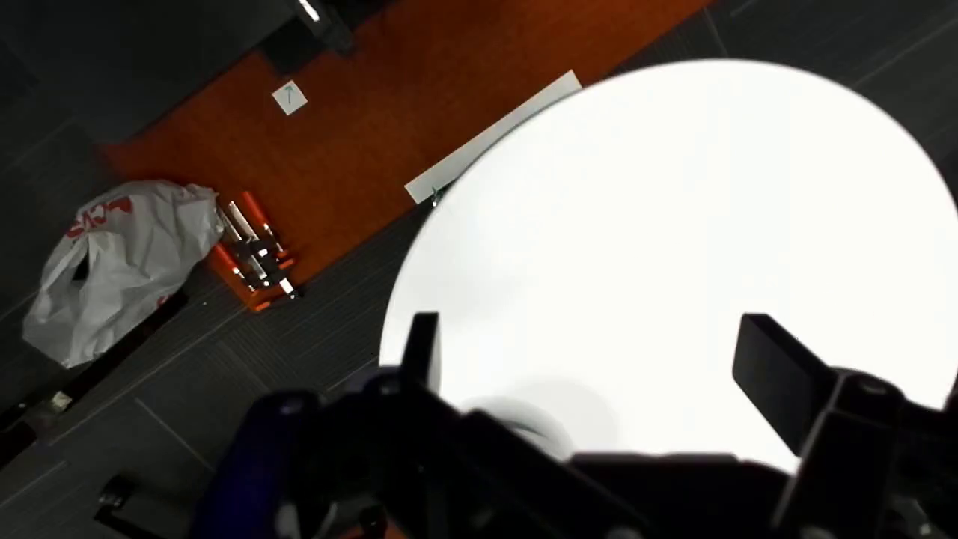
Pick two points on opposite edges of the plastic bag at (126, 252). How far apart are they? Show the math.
Actual span ≈ 38.4 cm
Endpoints: (45, 355), (179, 186)
Span in pixels = sqrt((179 - 45)^2 + (355 - 186)^2) = 216 px
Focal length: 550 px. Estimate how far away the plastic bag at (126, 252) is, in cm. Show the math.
Distance from the camera = focal length * actual span / span in pixels = 550 * 38.4 / 216 = 97.8 cm
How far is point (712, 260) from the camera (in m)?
0.522
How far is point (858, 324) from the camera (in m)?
0.559
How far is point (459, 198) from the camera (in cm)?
47.6
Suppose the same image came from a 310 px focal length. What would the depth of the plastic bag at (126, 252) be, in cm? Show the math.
Distance from the camera = focal length * actual span / span in pixels = 310 * 38.4 / 216 = 55.1 cm
